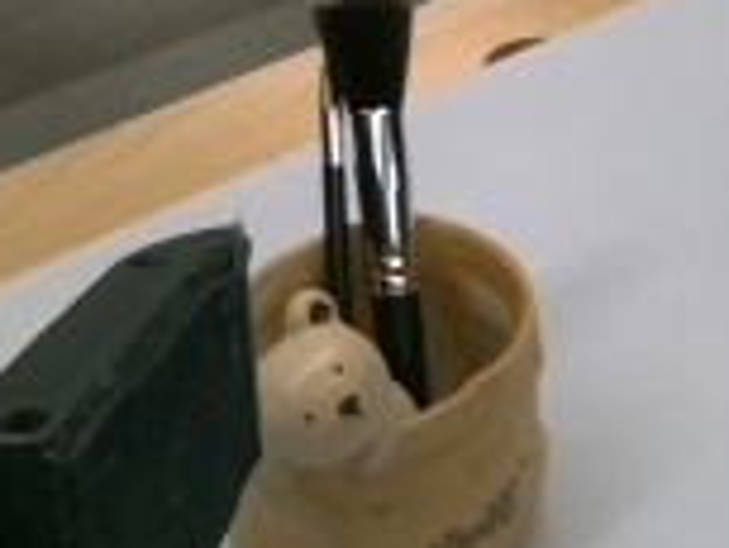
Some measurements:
the brush at [374, 192] distance from the spot at pixel [164, 69] ... 58 in
the spot at pixel [316, 464] ↔ the spot at pixel [169, 183] distance ... 10 in
measured distance the spot at pixel [97, 202] to the spot at pixel [659, 235] ... 9 in
est. distance the spot at pixel [597, 302] to the spot at pixel [397, 450] ... 6 in
depth at the brush at [374, 192] ... 10 in
